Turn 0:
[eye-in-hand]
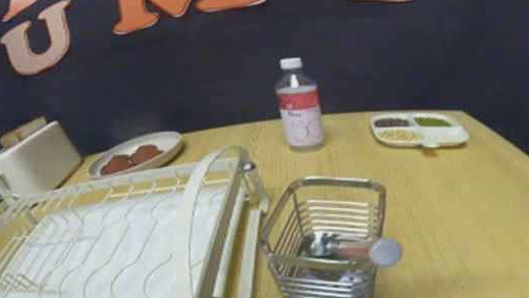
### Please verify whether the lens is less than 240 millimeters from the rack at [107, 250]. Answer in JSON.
{"estimate": false}

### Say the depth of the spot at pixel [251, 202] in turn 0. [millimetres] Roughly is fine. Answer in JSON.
{"estimate_mm": 407}

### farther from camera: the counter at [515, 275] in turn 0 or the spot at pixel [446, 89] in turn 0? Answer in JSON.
{"estimate": "spot at pixel [446, 89] in turn 0"}

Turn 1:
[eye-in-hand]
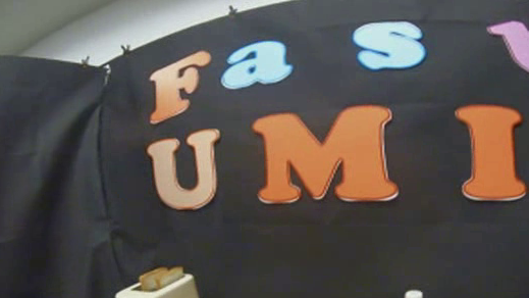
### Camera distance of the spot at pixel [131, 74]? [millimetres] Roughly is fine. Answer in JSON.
{"estimate_mm": 1353}

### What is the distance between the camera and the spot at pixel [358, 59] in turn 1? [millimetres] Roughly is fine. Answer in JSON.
{"estimate_mm": 925}

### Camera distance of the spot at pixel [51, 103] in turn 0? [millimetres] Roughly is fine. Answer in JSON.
{"estimate_mm": 789}

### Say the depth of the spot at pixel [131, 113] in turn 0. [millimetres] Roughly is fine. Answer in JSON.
{"estimate_mm": 792}

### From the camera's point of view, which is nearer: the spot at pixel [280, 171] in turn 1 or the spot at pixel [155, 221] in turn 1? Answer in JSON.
{"estimate": "spot at pixel [280, 171] in turn 1"}

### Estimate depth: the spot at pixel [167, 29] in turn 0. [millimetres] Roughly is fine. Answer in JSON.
{"estimate_mm": 704}

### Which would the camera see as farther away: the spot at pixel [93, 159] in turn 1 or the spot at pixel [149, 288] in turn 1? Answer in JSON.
{"estimate": "spot at pixel [93, 159] in turn 1"}

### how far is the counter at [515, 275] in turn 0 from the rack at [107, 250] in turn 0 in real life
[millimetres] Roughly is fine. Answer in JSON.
{"estimate_mm": 470}

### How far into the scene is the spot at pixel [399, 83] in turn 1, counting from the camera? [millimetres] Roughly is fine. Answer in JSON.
{"estimate_mm": 863}

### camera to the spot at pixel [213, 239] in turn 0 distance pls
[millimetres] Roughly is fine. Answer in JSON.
{"estimate_mm": 257}

